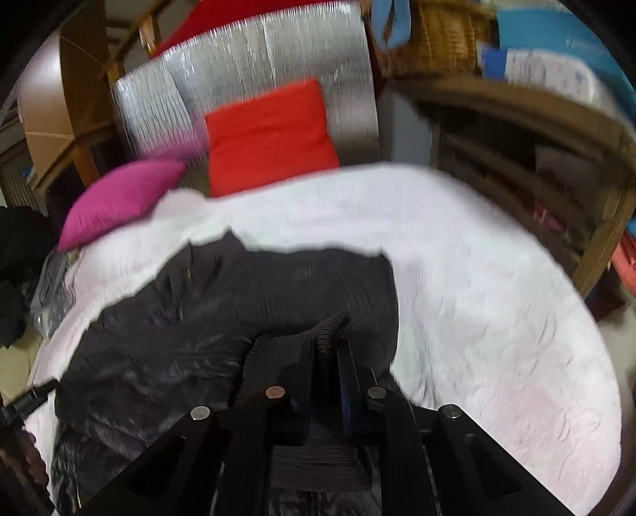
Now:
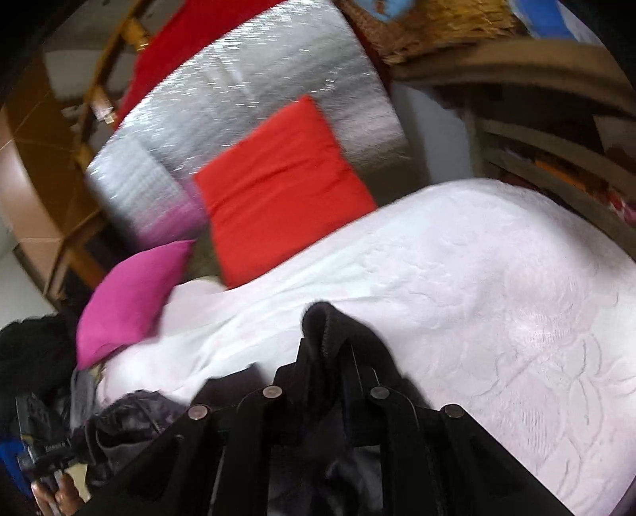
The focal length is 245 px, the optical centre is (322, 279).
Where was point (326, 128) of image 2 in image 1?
[321, 107]
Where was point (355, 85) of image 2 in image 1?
[353, 81]
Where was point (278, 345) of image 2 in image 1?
[250, 225]
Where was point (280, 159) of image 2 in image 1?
[280, 118]
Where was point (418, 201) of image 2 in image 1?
[368, 169]
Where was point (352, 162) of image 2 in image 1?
[333, 136]
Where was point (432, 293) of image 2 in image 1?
[357, 208]
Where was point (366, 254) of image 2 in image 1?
[322, 188]
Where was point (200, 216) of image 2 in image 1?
[197, 147]
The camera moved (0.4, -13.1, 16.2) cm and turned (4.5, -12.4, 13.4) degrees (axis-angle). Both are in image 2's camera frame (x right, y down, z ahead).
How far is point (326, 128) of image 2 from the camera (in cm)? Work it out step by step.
In image 1: (321, 107)
Lens distortion: too large to triangulate
Depth ≈ 51.3 cm
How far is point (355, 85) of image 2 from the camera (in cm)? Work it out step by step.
In image 1: (353, 81)
Lens distortion: too large to triangulate
Depth ≈ 48.2 cm
